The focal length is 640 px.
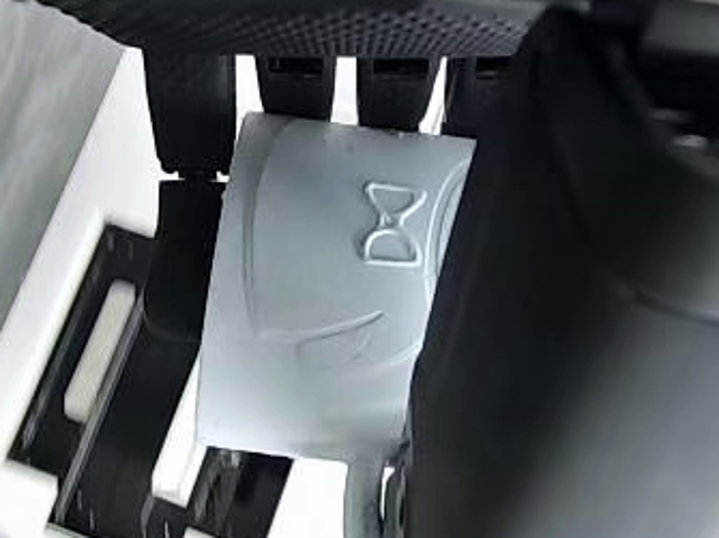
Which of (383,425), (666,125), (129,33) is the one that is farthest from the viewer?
(383,425)

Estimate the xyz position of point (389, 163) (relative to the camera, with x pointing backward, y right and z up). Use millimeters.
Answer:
(-114, 6, 19)

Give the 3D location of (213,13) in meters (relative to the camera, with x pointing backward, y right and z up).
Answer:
(-0.070, -0.016, 0.029)

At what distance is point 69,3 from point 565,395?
2.26 inches

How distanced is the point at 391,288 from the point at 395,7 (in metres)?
0.06

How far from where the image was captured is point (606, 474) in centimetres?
5.0

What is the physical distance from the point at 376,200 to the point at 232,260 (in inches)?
1.06

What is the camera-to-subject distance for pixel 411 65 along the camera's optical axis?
114 mm

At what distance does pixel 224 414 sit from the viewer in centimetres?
10.8

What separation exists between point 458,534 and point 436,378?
15 mm

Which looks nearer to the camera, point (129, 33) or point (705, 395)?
point (705, 395)

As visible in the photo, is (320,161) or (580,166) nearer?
(580,166)

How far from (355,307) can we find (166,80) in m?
0.06

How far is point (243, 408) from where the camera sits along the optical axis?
0.354ft

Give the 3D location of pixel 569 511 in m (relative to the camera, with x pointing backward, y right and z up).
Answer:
(-0.053, 0.017, -0.019)

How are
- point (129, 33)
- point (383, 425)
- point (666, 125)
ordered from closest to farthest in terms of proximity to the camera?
point (666, 125), point (129, 33), point (383, 425)

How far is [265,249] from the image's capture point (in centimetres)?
11.0

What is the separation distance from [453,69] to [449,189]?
23mm

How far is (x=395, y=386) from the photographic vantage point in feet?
0.34

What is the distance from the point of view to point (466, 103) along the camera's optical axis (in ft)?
0.39

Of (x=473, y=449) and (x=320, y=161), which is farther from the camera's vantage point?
(x=320, y=161)

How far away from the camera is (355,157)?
11.5 centimetres

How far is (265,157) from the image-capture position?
11.5cm
